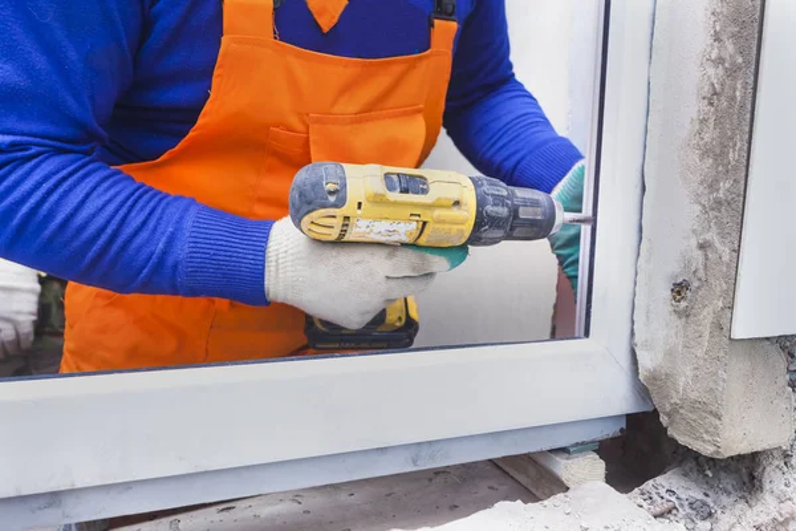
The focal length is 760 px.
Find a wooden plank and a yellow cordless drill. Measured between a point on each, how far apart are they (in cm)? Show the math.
Wooden plank: at (553, 470), depth ≈ 61.3 cm
Yellow cordless drill: at (410, 223), depth ≈ 53.7 cm
Difference across the image ≈ 22.7 cm
Depth difference = 61.3 − 53.7 = 7.6 cm
Total distance = √(difference across the image² + depth difference²) = √(22.7² + 7.6²) = 23.9 cm
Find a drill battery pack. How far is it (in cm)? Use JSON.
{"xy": [372, 333], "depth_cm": 69.8}
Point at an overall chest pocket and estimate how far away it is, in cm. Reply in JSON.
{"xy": [337, 148], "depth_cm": 66.3}
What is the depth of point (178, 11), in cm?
58.0
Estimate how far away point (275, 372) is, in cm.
51.4
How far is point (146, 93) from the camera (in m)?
0.627
